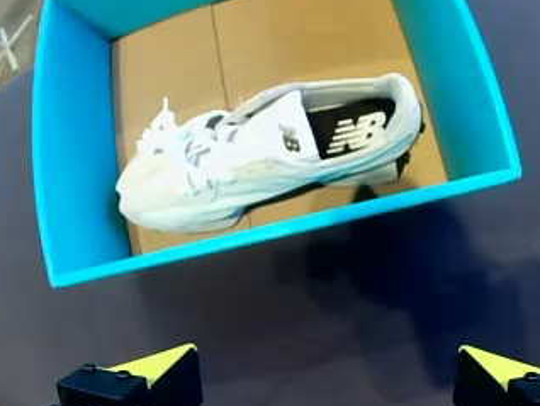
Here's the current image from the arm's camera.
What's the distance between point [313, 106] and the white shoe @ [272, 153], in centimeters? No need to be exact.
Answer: 8 cm.
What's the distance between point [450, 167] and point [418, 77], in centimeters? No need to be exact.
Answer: 11 cm.
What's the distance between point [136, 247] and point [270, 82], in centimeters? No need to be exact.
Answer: 23 cm.
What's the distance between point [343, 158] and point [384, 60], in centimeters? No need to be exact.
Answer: 17 cm.
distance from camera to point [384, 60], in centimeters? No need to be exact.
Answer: 35 cm.
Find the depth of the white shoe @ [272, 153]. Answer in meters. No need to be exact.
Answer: 0.26 m.
